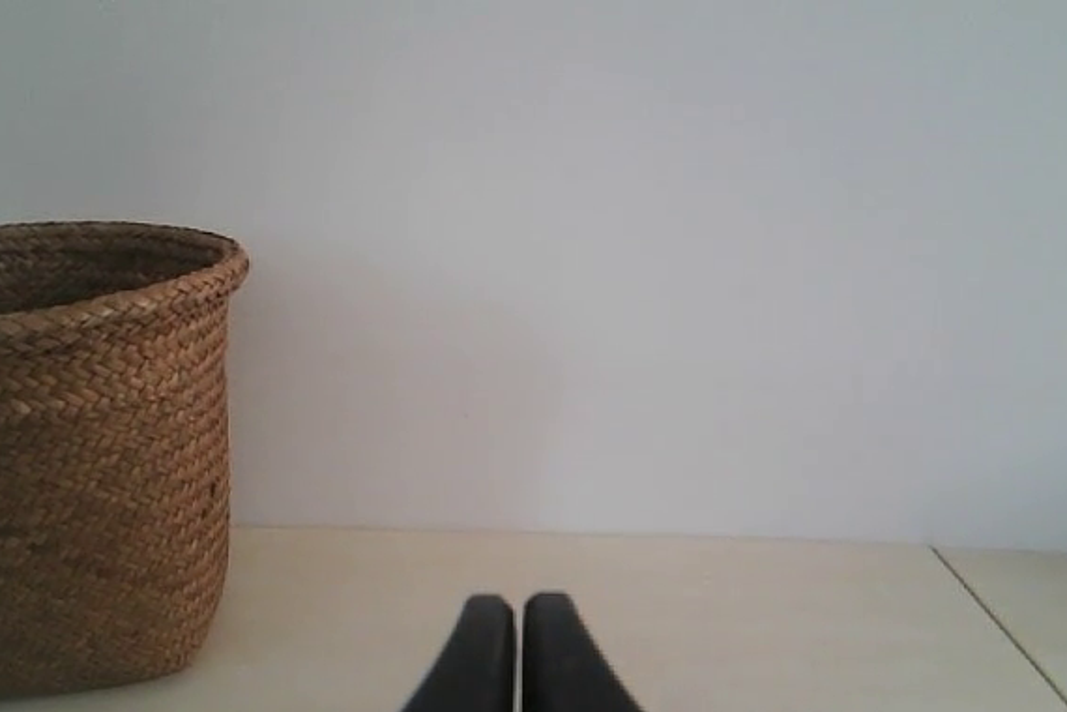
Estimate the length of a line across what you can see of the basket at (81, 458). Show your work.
Real size ~ 30.6 cm
Opposite edges: (91, 223), (91, 688)
Apparent size = 688 - 223 = 465 px
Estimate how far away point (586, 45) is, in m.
0.601
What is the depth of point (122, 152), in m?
0.626
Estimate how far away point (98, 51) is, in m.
0.601
